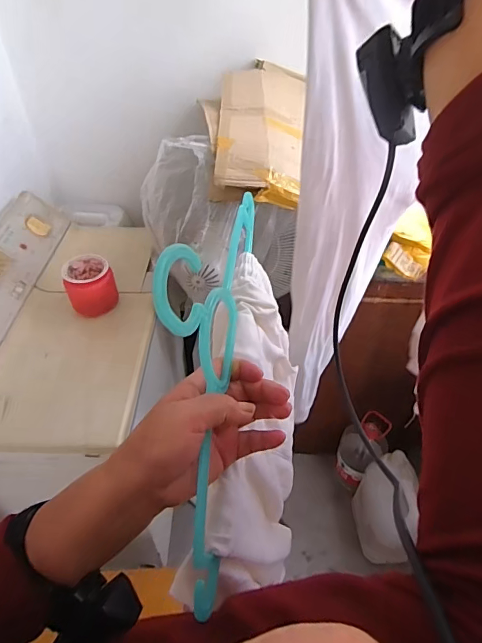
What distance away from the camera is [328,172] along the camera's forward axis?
1.585 feet

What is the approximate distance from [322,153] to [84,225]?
1.012 meters

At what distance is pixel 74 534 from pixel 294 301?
18.39 inches

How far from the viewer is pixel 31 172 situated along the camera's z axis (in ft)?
4.239

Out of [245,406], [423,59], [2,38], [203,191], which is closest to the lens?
[423,59]

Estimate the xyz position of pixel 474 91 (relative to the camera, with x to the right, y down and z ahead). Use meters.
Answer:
(0.114, -0.112, 0.207)

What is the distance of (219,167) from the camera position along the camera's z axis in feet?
2.580

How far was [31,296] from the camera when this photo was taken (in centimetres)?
101.4

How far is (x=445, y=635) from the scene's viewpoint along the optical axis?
0.473 ft

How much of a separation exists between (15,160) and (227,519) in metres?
1.252

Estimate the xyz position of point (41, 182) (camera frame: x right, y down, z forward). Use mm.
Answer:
(-630, -438, 1343)

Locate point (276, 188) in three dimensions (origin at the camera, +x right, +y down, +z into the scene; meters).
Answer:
(0.065, -0.242, 0.773)

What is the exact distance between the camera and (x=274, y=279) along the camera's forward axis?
977mm

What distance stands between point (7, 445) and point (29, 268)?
1.523ft

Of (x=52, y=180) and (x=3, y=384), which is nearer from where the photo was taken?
(x=3, y=384)

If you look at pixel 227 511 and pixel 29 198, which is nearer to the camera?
pixel 227 511

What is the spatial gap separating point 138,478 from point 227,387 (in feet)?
0.322

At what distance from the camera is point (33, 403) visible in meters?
0.850

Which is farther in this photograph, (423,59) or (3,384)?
(3,384)

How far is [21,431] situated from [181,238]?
0.496 metres

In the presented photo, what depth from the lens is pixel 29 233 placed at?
1117mm

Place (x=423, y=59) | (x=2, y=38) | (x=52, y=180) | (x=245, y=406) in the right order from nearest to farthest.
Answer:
(x=423, y=59), (x=245, y=406), (x=2, y=38), (x=52, y=180)

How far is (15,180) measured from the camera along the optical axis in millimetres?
1220
